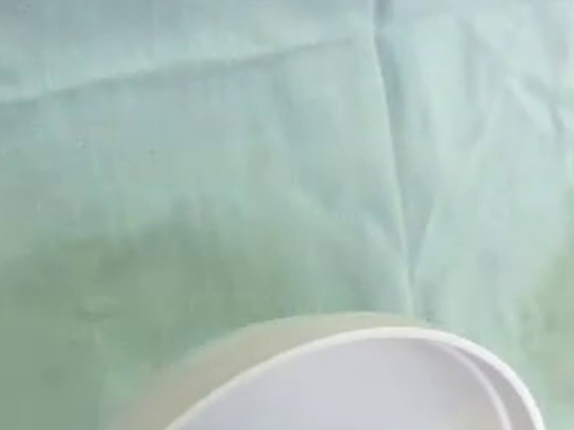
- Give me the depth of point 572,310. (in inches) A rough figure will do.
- About 11 inches.
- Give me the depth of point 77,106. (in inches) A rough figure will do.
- About 8 inches.
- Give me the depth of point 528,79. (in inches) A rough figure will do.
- About 10 inches.
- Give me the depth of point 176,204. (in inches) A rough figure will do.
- About 8 inches.
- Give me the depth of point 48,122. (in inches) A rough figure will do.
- About 7 inches.
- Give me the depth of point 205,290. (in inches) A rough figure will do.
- About 8 inches.
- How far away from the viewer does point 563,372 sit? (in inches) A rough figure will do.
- About 11 inches.
